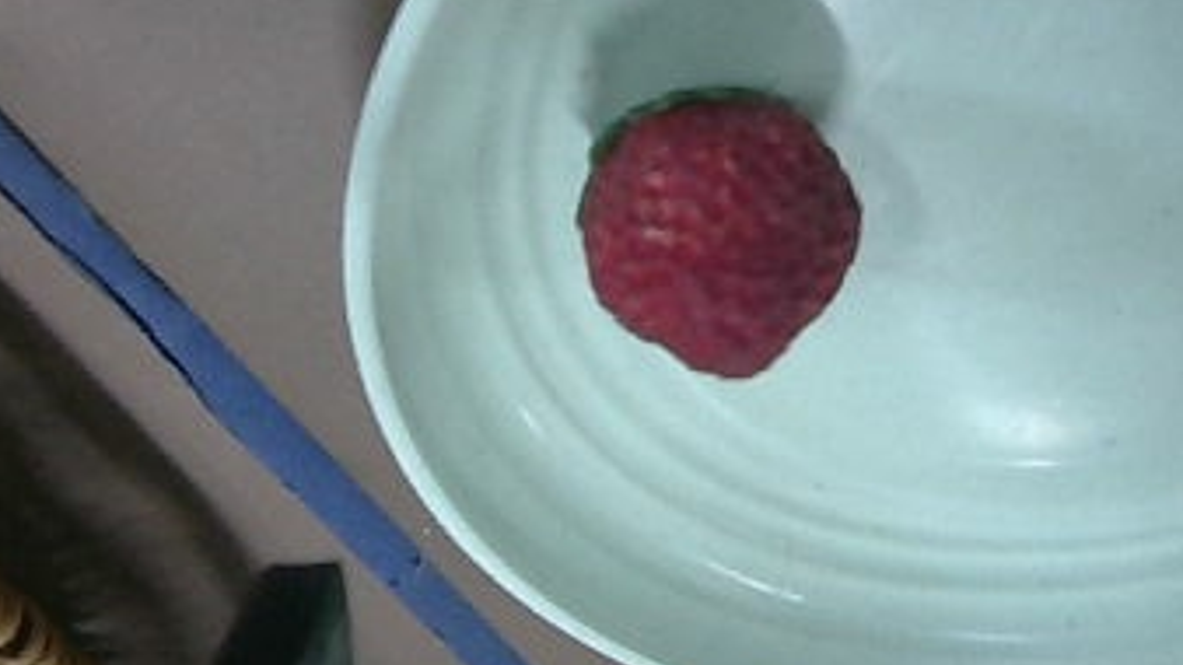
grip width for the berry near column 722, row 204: 3 centimetres
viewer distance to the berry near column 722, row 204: 18 centimetres
